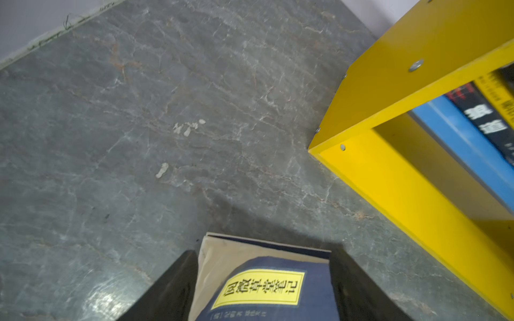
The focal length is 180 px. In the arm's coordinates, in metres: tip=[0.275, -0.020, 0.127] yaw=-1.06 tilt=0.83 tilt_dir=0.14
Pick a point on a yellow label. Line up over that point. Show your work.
Yellow label: at (259, 285)
Going straight down, the gripper lands at: (224, 243)
Offset right in the picture ≈ 0.033 m
Offset up in the picture ≈ -0.035 m
Picture right, in the arm's axes = (cos(yaw), sin(yaw)) = (cos(-1.06), sin(-1.06)) = (0.489, -0.872)
Picture up, in the arm's axes = (-sin(yaw), cos(yaw)) = (0.872, 0.489)
Move = offset right × picture right + offset up × picture up = 0.033 × (0.489, -0.872) + (-0.035) × (0.872, 0.489) = (-0.014, -0.046) m
Target = tip + move = (0.275, -0.020) + (-0.014, -0.046) = (0.261, -0.066) m
Length of the move = √((-0.014)² + (-0.046)²) = 0.048 m
Lined up before the move (within 0.02 m)? 0.048 ≥ 0.02, so no
